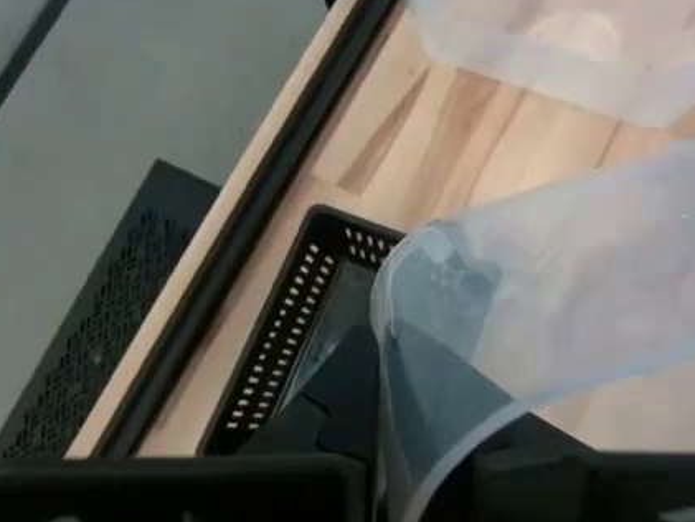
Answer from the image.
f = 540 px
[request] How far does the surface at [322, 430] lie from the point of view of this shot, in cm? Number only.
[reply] 6.5
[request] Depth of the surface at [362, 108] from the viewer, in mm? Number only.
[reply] 372
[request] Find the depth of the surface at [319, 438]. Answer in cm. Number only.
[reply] 6.2
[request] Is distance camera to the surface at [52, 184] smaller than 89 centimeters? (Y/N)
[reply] N
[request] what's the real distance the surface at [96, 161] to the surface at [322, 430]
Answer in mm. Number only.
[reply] 1567
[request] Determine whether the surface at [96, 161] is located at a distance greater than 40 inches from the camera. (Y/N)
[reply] Y
